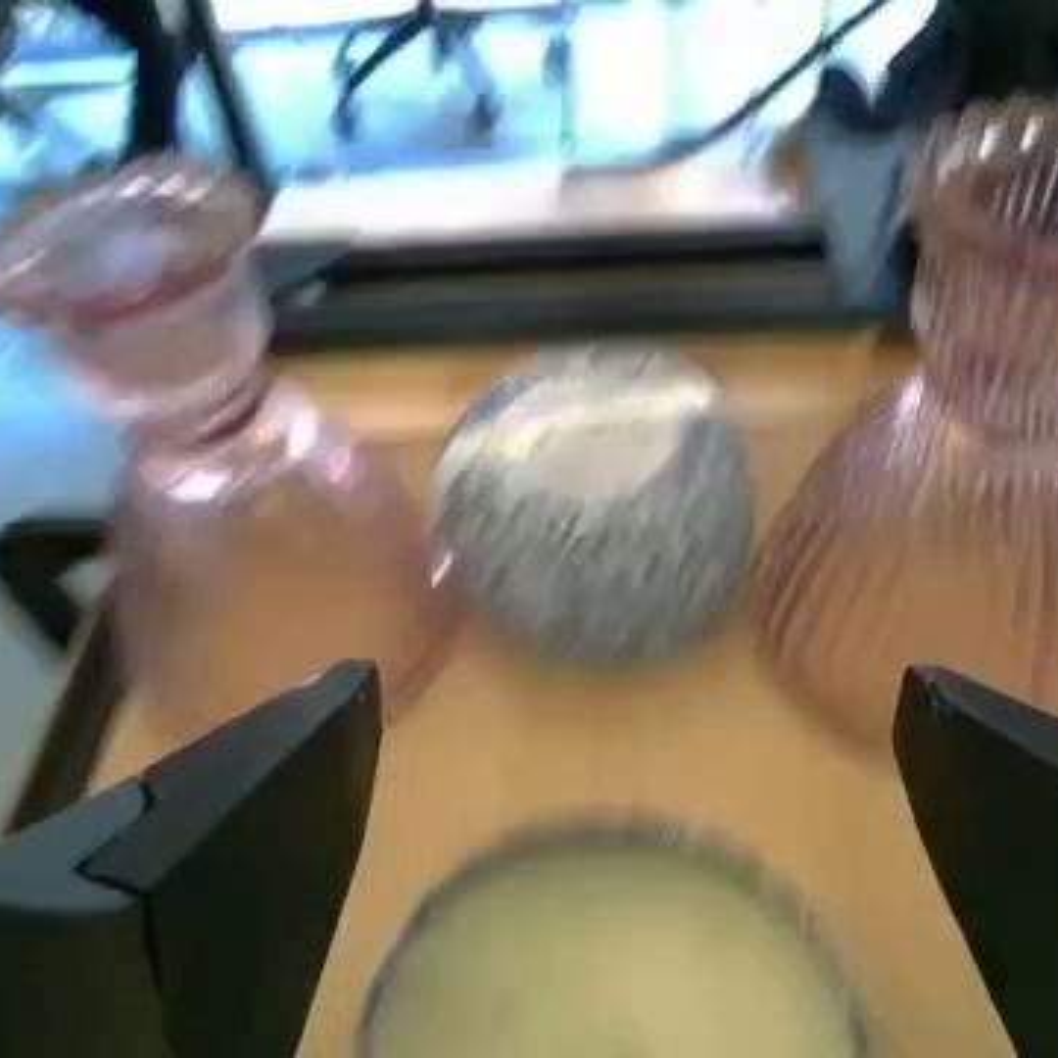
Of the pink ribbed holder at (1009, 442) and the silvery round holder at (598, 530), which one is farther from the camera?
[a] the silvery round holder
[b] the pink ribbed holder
a
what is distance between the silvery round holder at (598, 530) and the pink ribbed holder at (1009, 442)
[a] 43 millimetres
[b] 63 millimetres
b
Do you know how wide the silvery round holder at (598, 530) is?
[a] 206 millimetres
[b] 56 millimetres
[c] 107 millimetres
b
